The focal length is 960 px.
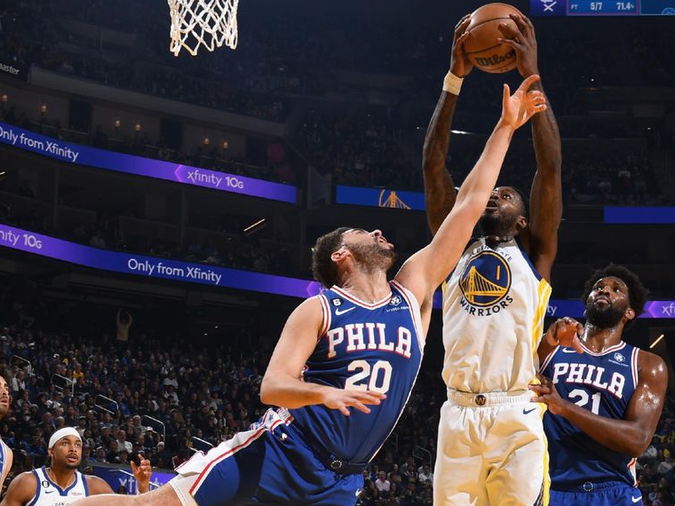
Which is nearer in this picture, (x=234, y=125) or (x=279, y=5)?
(x=234, y=125)

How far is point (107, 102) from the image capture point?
29251 mm

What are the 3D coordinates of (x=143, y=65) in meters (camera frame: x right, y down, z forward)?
(-6.22, -6.02, 30.80)

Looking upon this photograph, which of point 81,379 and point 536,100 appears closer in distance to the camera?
point 536,100

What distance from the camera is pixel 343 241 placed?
4.20 m

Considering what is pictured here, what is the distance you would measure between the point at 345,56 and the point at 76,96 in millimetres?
10769

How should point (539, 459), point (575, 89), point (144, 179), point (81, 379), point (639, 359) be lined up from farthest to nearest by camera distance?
1. point (575, 89)
2. point (144, 179)
3. point (81, 379)
4. point (639, 359)
5. point (539, 459)

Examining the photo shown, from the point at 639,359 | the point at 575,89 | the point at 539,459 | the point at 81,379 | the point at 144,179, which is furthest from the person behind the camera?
the point at 575,89

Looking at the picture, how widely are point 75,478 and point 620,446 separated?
498 centimetres

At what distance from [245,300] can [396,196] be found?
5.79 m

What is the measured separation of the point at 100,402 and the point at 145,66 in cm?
1389

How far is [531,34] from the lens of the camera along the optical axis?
4.97 meters

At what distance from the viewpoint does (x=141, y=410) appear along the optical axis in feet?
67.9

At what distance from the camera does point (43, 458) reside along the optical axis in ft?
51.8

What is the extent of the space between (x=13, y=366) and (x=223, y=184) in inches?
395

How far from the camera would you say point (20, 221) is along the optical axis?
80.6ft

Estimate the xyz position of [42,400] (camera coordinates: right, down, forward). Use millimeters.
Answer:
(-5457, 2733, 17744)

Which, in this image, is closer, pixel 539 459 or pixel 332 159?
pixel 539 459

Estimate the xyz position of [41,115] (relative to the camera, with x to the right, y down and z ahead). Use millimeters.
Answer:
(-8640, -4003, 28025)

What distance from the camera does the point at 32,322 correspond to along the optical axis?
2515 centimetres

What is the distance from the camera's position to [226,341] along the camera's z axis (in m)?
30.2

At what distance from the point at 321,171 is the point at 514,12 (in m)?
26.0

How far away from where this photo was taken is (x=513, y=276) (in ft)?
15.5
